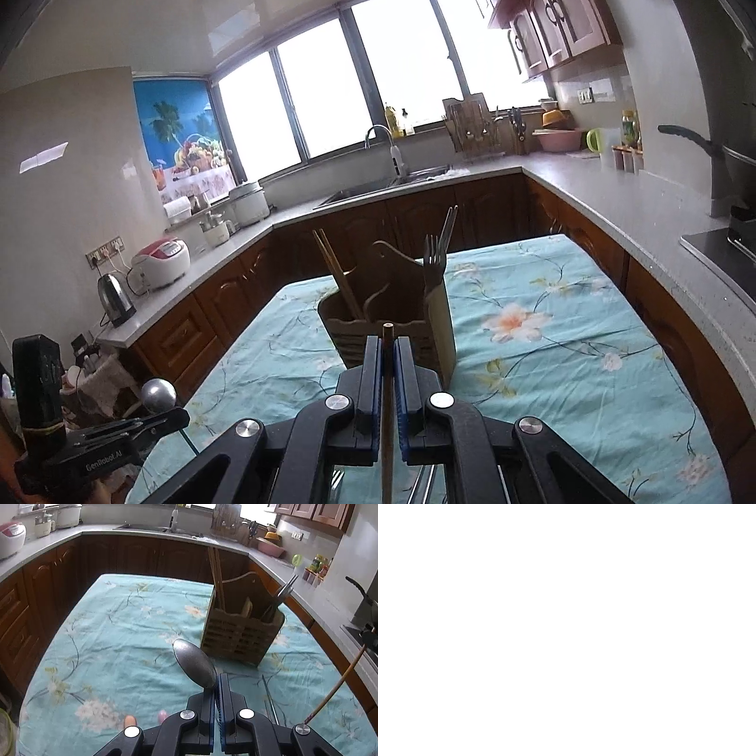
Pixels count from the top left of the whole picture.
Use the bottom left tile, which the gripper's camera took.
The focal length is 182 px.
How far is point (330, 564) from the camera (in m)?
1.216
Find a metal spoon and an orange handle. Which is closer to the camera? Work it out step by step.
Metal spoon: at (195, 664), depth ≈ 9.8 cm
Orange handle: at (130, 720), depth ≈ 23.7 cm
Comparison: 9.8 < 23.7
Closer: metal spoon
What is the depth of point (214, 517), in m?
1.582
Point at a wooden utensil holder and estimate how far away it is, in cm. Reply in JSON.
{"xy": [241, 631], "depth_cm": 37.0}
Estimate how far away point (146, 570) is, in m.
1.408
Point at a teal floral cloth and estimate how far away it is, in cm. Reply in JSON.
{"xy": [120, 643], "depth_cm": 36.1}
